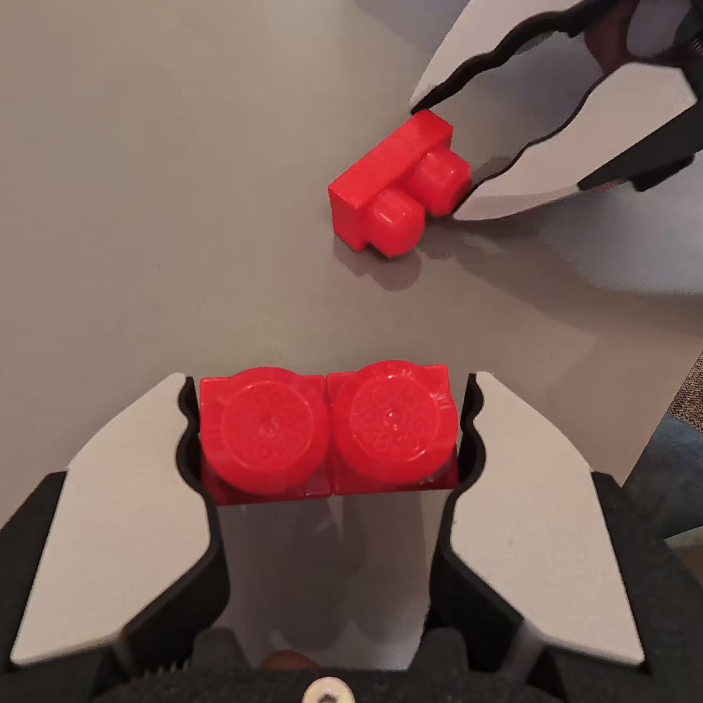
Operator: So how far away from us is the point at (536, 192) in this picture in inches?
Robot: 7.7 in
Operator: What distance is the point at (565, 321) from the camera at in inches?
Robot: 8.9 in
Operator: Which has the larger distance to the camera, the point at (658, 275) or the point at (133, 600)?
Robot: the point at (658, 275)
